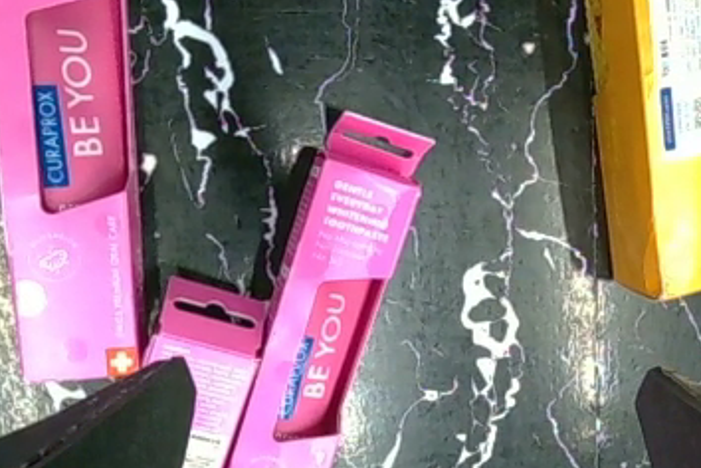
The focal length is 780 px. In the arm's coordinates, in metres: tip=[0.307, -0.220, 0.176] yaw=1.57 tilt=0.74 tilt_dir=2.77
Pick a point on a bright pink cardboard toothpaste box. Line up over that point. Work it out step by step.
Bright pink cardboard toothpaste box: at (210, 328)
Where the gripper would land: (304, 271)
Gap right in the image ≈ -0.033 m
Gap up in the image ≈ -0.020 m
Image right, in the arm's axes = (cos(yaw), sin(yaw)) = (cos(1.57), sin(1.57)) = (0.001, 1.000)
Image up, in the arm's axes = (-sin(yaw), cos(yaw)) = (-1.000, 0.001)
Move = gap right × image right + gap up × image up = -0.033 × (0.001, 1.000) + (-0.020) × (-1.000, 0.001) = (0.020, -0.033) m
Target = tip + move = (0.307, -0.220) + (0.020, -0.033) = (0.327, -0.253) m
Distance to move = √(0.020² + (-0.033)²) = 0.039 m
Lined up already (within 0.02 m)? 0.039 ≥ 0.02, so no
